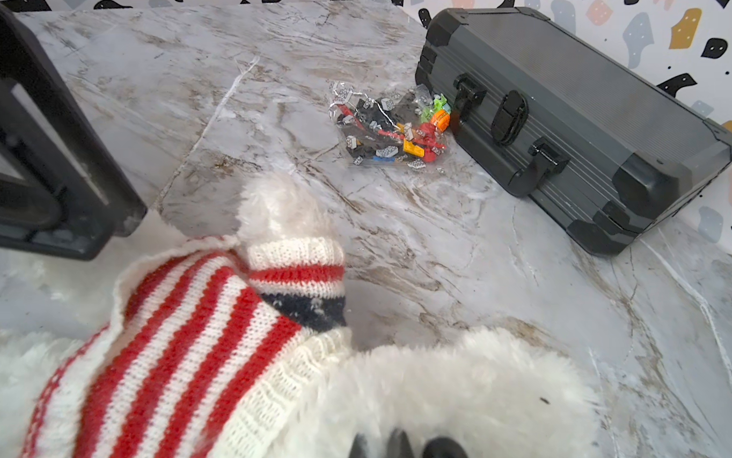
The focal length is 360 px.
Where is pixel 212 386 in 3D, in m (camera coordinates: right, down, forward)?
(-0.053, 0.052, 0.127)

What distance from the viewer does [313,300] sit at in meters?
0.150

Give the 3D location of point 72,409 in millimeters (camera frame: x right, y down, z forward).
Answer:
(-97, 56, 122)

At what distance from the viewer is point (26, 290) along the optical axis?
0.245 meters

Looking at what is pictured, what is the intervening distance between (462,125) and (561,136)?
11.5 centimetres

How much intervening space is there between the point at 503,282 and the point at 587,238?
0.363ft

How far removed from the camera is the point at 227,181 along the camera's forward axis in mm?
339

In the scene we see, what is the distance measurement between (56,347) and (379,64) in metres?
0.499

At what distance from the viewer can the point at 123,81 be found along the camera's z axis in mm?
406

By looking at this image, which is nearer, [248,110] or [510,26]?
[248,110]

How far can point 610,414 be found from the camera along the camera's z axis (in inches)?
10.15

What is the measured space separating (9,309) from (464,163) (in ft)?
1.338

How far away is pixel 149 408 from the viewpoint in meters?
0.125

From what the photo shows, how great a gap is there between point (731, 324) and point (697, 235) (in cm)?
12.6

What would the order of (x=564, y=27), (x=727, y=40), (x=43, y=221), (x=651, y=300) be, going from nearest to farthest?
(x=43, y=221)
(x=651, y=300)
(x=727, y=40)
(x=564, y=27)

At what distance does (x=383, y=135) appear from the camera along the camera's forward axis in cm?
39.1

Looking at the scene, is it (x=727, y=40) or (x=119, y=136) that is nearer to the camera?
(x=119, y=136)

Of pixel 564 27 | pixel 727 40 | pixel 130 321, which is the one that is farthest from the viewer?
pixel 564 27

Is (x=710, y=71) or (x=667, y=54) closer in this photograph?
(x=710, y=71)

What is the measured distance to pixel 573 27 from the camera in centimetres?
51.9

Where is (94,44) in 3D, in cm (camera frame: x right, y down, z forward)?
(-31.1, -19.7, 44.0)

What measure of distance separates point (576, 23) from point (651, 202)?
33.2 centimetres

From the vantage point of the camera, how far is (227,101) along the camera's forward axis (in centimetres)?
41.6
